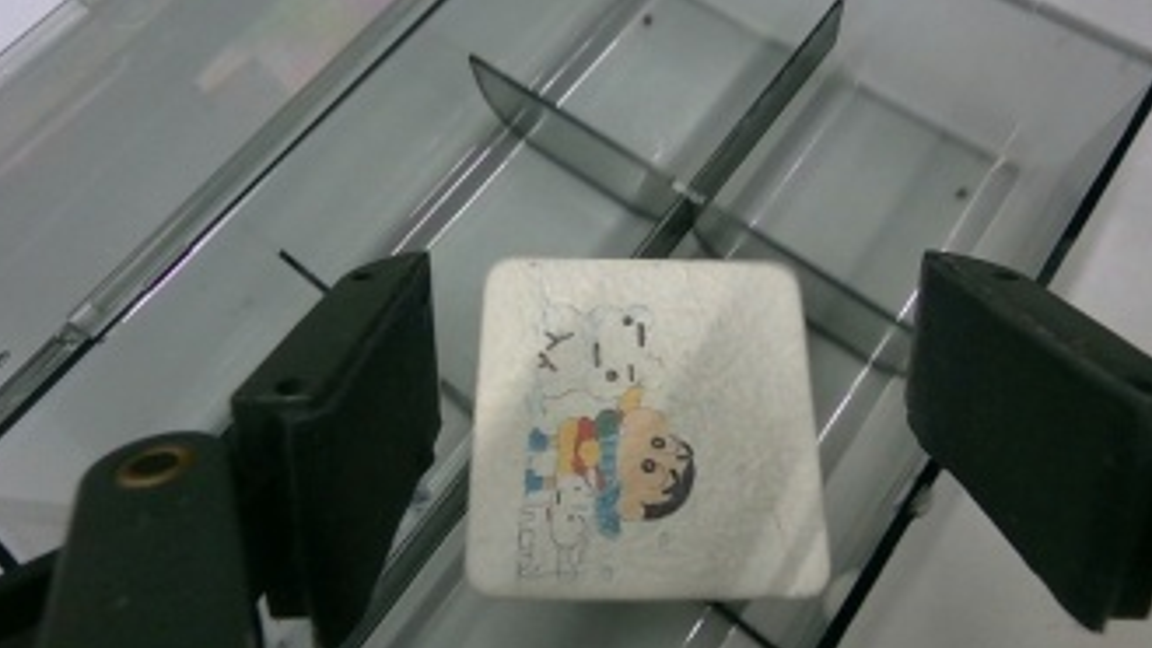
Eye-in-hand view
How wide is the small white square pack, so I know how far to open the claw, in metres? Just the number.
0.055
Could you estimate how far the small white square pack is from the camera, in metres? Just the number.
0.119
